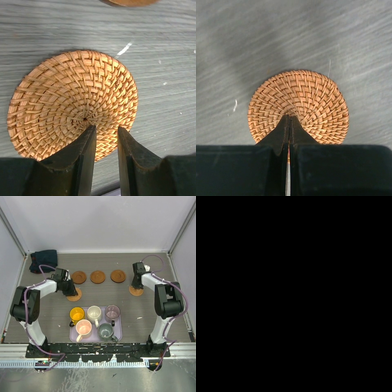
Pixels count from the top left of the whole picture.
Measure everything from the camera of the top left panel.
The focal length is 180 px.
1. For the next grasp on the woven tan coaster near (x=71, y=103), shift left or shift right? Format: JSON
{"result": "left"}
